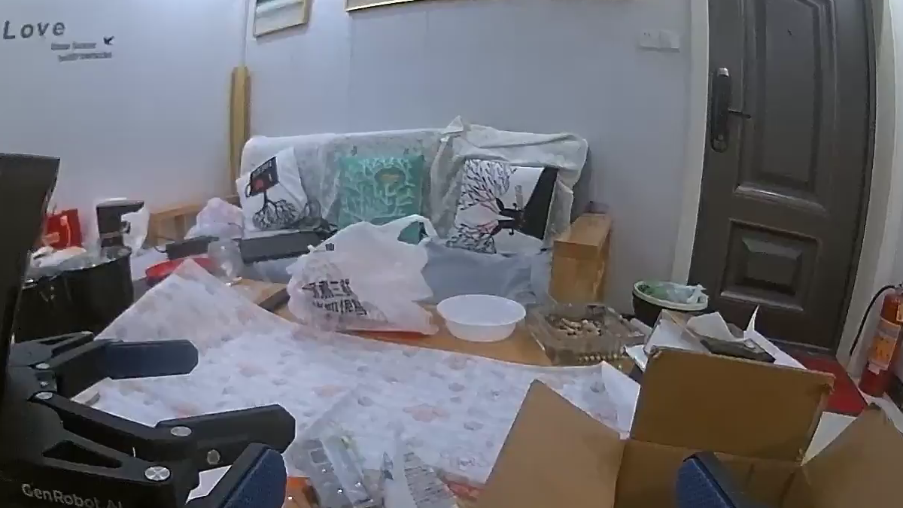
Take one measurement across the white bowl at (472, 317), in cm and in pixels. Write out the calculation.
Real span ≈ 12.4 cm
Edges: (443, 318), (523, 318)
Span in the image = 523 − 443 = 80 px
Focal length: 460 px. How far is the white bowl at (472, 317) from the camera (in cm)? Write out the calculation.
Depth = focal length × real span / span in the image = 460 × 12.4 / 80 = 71.3 cm
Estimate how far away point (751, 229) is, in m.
1.830
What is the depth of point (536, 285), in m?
1.383
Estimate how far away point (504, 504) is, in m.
0.192
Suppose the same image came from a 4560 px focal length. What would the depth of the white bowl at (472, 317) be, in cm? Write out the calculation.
Depth = focal length × real span / span in the image = 4560 × 12.4 / 80 = 706.8 cm
